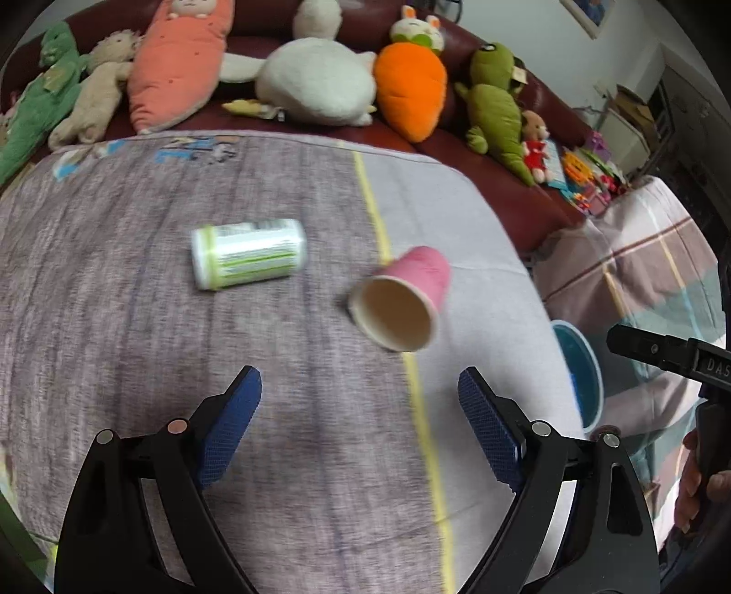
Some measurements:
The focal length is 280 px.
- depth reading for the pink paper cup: 21 cm
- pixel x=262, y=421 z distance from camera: 18 cm
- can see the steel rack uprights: 0
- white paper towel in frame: 0
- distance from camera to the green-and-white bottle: 20 cm
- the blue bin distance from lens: 46 cm
